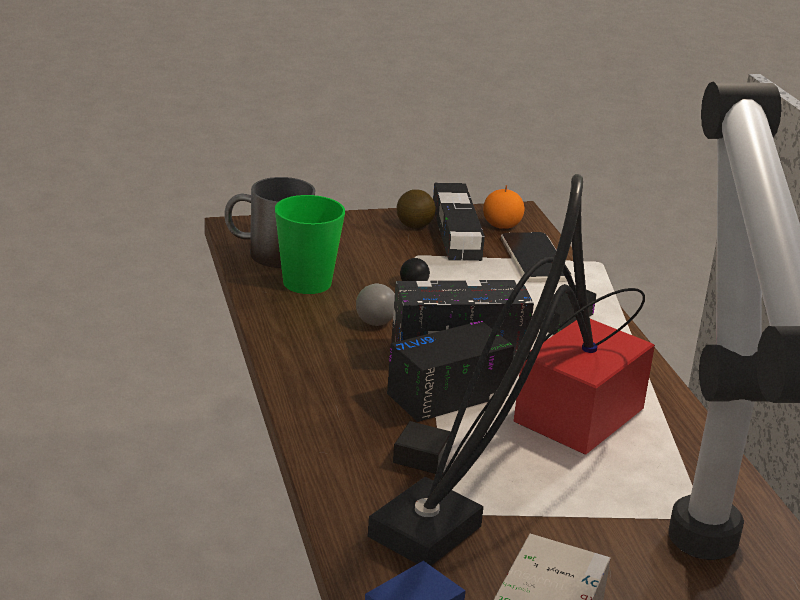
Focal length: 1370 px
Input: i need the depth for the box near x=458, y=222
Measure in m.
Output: 1.93 m
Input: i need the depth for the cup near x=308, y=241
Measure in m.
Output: 1.75 m
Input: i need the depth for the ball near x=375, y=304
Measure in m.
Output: 1.70 m
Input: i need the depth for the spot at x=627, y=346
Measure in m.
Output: 1.55 m
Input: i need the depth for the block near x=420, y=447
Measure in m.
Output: 1.45 m
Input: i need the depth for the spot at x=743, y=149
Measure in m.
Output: 1.20 m
